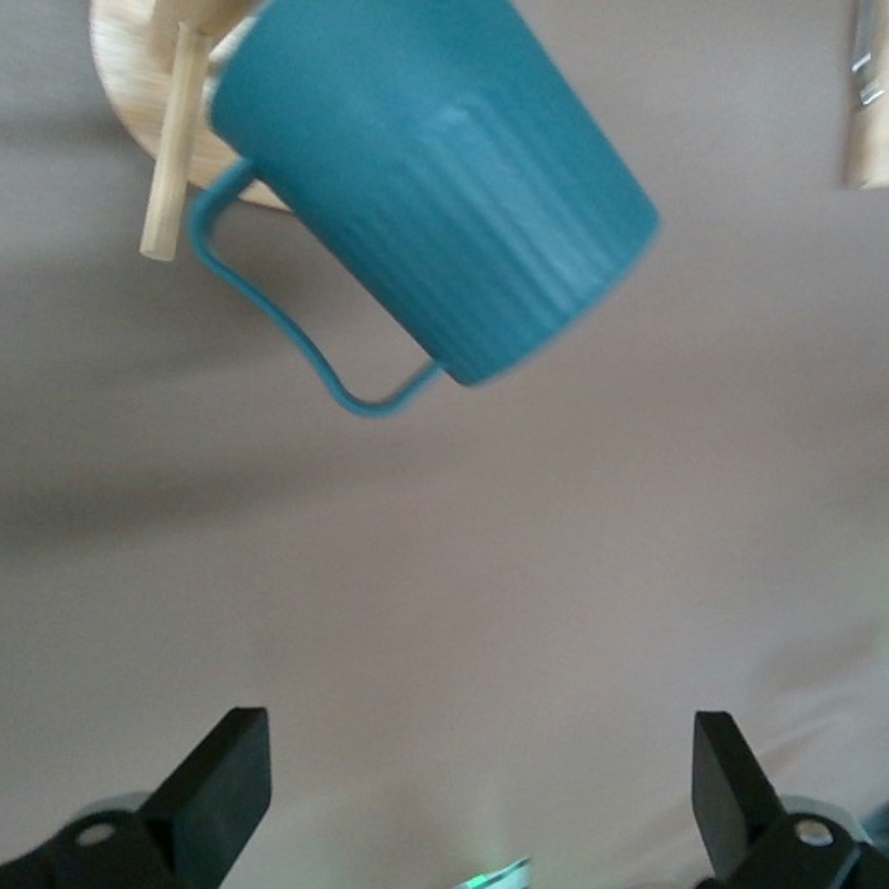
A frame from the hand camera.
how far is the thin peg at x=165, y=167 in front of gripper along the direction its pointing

Still 0.082 m.

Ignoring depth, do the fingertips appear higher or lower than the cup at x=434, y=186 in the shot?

The fingertips are lower in the shot.

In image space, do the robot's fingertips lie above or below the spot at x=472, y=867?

In the photo, the robot's fingertips are above the spot at x=472, y=867.

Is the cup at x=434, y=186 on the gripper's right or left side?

Confirmed: left.

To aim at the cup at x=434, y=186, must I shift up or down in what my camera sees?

Go up.

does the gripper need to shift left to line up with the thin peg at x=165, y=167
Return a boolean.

True

